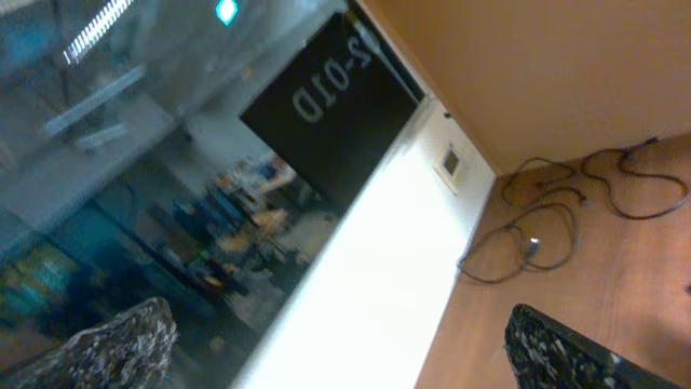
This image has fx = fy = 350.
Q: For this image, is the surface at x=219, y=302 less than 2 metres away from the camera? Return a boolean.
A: False
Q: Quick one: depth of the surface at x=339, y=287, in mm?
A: Approximately 799 millimetres.
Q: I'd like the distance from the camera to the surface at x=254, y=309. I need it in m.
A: The depth is 3.160 metres.
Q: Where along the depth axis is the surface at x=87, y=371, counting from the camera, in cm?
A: Somewhere near 6.4 centimetres.
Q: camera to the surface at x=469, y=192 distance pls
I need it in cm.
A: Roughly 116.2 centimetres.
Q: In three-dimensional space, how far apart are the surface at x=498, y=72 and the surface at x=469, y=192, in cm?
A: 38.1 centimetres
